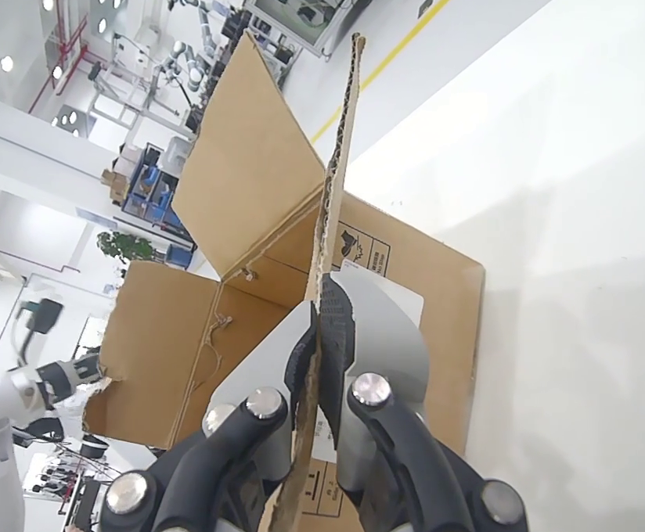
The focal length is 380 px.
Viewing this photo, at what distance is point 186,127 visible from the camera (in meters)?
5.906

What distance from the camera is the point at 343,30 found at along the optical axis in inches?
138.98

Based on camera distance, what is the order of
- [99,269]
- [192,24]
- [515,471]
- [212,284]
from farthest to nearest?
1. [99,269]
2. [192,24]
3. [212,284]
4. [515,471]

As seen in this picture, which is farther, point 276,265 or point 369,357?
point 276,265

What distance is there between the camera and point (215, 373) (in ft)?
1.597

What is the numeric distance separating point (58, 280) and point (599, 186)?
7911 millimetres

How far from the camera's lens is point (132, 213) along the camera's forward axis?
5810 mm

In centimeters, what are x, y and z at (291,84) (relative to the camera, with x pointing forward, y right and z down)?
(483.8, -39.0, -222.6)

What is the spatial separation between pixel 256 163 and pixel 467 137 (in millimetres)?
233

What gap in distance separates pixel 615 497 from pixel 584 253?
0.151m

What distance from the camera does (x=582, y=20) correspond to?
1.064 ft

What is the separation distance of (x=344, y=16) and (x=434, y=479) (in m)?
3.842

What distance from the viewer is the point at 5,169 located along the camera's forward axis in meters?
5.227

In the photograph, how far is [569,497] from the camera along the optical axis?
0.197 metres

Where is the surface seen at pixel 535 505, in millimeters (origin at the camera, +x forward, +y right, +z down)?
(212, 132, 148)

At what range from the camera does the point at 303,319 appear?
114 mm

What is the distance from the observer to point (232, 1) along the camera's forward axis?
5.447 m

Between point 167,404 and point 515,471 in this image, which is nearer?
point 515,471

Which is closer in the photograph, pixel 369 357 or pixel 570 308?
pixel 369 357

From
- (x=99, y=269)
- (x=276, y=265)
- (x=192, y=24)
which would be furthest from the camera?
(x=99, y=269)

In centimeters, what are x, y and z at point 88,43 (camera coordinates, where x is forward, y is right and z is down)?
(639.9, -389.3, -369.6)

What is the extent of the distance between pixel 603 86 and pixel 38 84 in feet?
27.866

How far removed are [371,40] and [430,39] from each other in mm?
928
